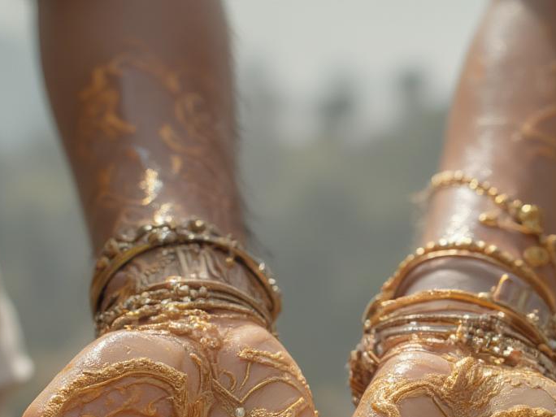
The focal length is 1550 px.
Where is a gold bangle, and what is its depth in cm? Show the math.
Pixel: (171, 238)
Edges: (102, 249), (266, 267)
Size in pixels = sqrt((266 - 102)**2 + (267 - 249)**2) = 165 px
Real size ~ 6.8 cm
Distance = focal length * real size / size in pixels = 1550 * 6.8 / 165 = 63.9 cm
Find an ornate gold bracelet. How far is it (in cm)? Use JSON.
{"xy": [465, 332], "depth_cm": 62.0}
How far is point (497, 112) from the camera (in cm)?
69.8
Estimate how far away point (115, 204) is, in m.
0.670
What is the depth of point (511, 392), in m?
0.589
